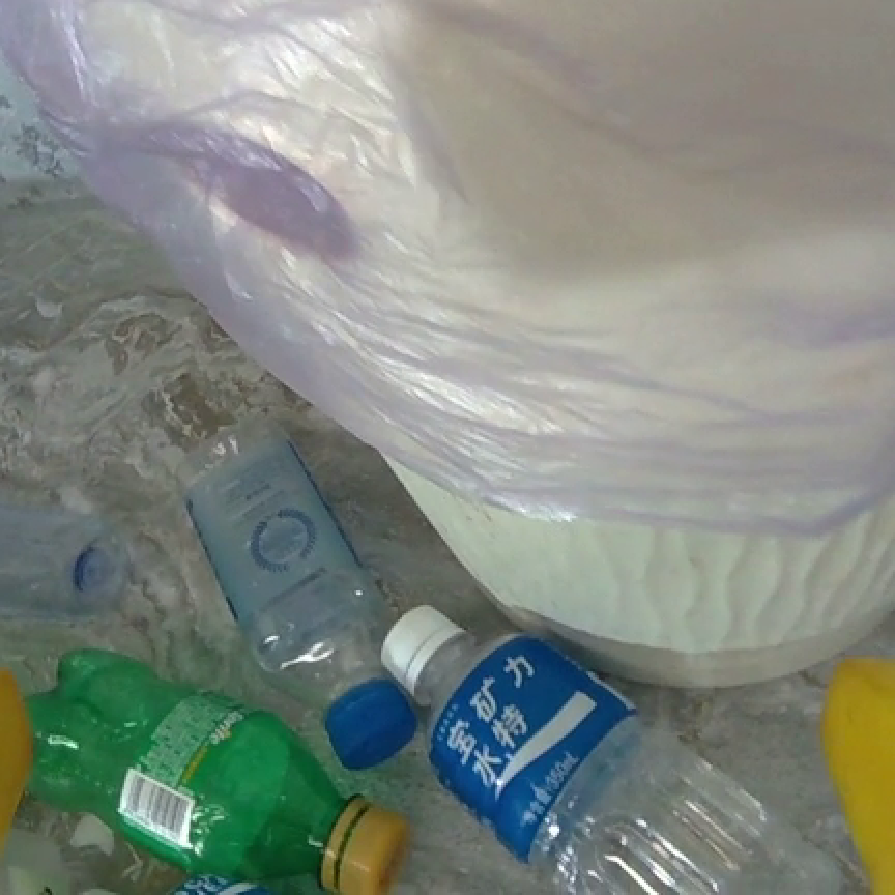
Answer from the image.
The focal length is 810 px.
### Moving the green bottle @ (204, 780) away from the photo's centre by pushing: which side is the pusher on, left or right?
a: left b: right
b: right

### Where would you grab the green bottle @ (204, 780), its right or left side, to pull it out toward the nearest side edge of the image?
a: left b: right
a: left

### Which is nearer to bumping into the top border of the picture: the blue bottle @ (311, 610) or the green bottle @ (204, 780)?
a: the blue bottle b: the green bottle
a: the blue bottle

